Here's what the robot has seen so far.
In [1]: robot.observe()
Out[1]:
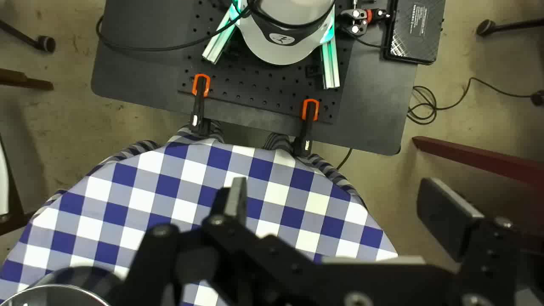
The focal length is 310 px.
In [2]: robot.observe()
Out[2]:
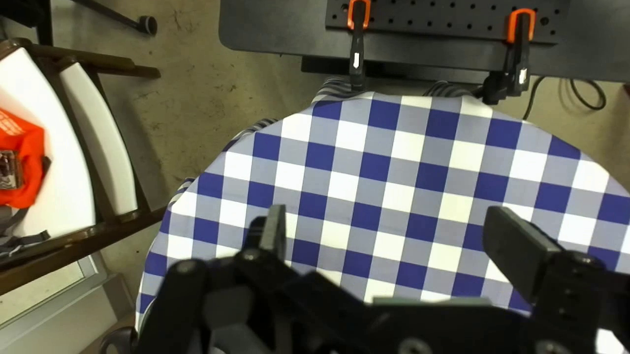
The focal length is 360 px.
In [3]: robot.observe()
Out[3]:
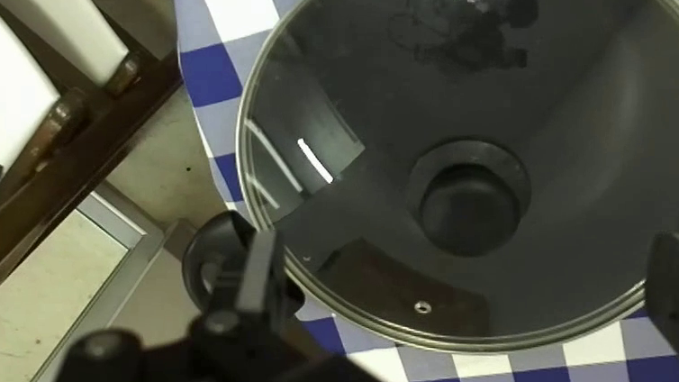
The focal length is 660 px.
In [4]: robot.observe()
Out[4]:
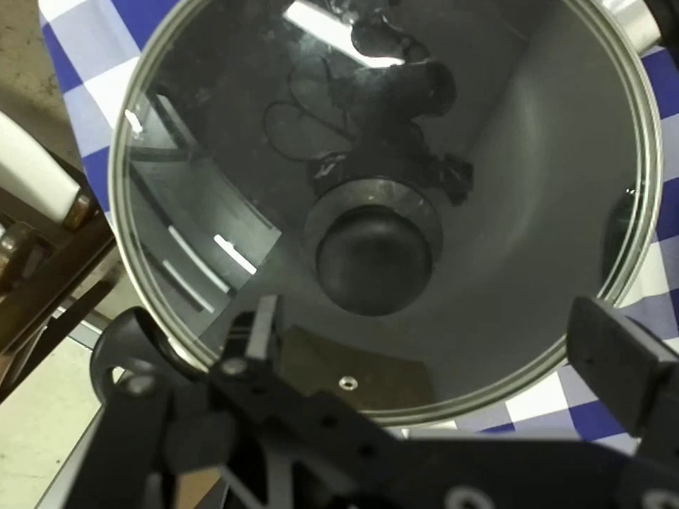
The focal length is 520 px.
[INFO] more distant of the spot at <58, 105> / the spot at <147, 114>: the spot at <58, 105>
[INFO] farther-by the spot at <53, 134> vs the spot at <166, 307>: 89 cm
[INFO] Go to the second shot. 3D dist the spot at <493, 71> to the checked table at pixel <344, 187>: 27 cm
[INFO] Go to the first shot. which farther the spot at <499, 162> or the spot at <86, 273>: the spot at <499, 162>
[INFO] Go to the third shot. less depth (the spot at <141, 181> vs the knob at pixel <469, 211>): the knob at pixel <469, 211>
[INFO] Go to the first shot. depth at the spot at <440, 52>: 133 cm
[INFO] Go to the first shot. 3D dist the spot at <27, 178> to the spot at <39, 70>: 48 cm
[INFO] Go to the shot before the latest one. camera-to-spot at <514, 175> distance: 30 cm
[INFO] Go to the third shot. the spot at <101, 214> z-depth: 152 cm
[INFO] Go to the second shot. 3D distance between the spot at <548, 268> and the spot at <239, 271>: 10 cm
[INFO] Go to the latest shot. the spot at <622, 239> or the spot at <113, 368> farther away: the spot at <113, 368>
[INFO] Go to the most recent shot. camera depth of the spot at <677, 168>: 31 cm
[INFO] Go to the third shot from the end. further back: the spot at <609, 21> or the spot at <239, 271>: the spot at <609, 21>
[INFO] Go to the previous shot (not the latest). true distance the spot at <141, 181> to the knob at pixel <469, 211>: 130 cm
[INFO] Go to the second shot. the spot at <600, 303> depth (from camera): 9 cm
